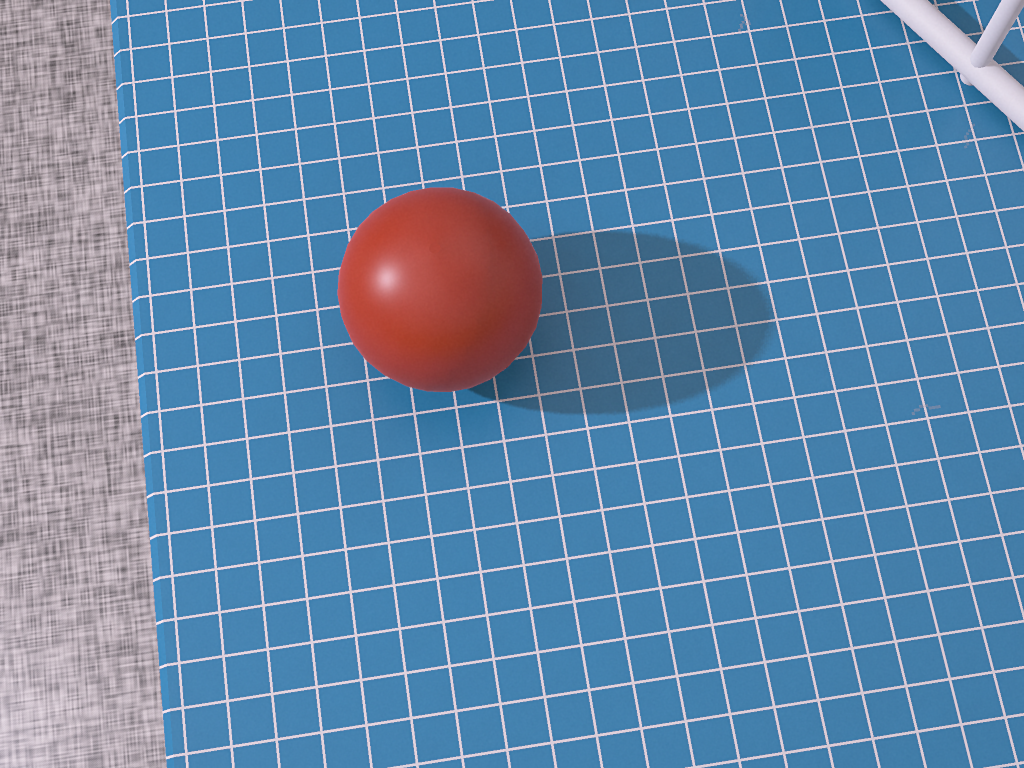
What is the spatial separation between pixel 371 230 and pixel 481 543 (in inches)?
2.77

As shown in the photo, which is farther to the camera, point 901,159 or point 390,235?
point 901,159

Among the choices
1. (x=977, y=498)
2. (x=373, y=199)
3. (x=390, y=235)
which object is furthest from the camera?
(x=373, y=199)

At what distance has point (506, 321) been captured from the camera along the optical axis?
0.279 m

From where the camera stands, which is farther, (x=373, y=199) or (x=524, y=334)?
(x=373, y=199)

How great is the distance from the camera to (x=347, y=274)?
11.12 inches

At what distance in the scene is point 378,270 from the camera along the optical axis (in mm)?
276

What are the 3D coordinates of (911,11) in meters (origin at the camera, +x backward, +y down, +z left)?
(-0.330, -0.088, -0.094)

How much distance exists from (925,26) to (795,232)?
0.196ft

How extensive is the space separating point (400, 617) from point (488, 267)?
76 mm

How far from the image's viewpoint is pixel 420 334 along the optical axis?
275 mm

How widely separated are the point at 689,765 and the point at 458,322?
0.332ft

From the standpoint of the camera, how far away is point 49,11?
1332 millimetres

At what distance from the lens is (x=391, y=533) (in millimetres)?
299

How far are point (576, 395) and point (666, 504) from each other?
3.1 cm

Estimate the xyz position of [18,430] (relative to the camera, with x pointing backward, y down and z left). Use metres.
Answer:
(-1.201, 0.040, 0.423)

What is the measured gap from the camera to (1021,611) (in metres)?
0.293

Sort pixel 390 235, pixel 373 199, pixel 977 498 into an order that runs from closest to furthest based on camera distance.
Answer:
1. pixel 390 235
2. pixel 977 498
3. pixel 373 199

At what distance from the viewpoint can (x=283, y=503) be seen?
0.988 ft

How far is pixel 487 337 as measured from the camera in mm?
278

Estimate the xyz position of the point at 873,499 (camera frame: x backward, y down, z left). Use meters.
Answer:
(-0.301, 0.025, -0.078)

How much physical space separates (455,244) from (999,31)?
0.442 feet
